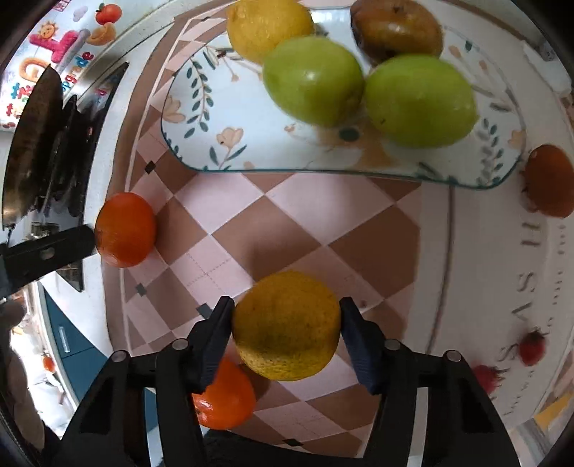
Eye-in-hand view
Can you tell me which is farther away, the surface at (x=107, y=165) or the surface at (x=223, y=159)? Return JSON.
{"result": "surface at (x=107, y=165)"}
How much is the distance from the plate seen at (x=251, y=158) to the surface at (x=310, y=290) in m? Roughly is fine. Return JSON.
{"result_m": 0.08}
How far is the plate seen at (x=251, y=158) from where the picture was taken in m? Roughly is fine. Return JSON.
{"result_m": 0.13}
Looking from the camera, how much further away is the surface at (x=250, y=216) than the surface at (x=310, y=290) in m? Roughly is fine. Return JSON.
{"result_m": 0.05}
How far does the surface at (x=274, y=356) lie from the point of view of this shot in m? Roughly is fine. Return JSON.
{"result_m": 0.09}
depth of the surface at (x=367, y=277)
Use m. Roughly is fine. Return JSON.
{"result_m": 0.13}
